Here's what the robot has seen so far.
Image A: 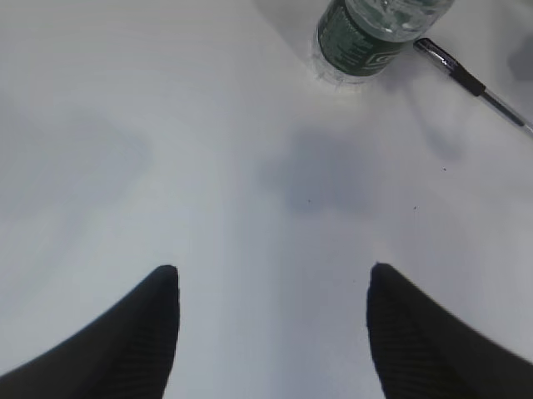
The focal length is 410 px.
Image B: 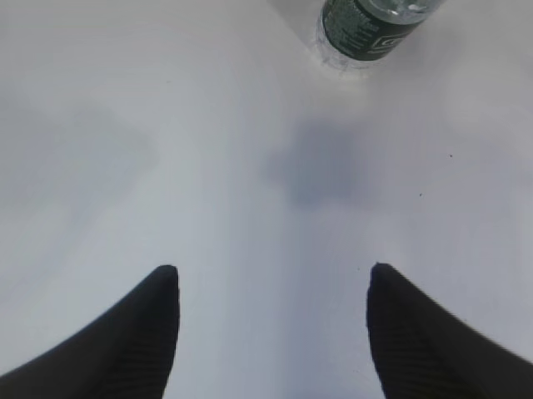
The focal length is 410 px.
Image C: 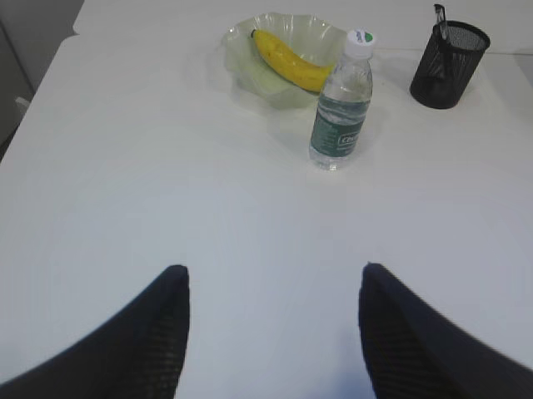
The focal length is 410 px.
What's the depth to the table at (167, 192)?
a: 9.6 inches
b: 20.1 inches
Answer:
b
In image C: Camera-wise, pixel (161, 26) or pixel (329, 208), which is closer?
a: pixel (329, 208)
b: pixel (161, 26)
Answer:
a
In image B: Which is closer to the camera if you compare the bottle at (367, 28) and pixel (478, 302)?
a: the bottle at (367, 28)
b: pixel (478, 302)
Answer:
a
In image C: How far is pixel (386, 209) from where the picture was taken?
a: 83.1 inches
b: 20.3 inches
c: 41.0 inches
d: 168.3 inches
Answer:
b
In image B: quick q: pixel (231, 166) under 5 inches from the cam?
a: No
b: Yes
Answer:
a
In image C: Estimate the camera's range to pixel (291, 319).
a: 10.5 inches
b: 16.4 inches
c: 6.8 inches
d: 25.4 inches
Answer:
b
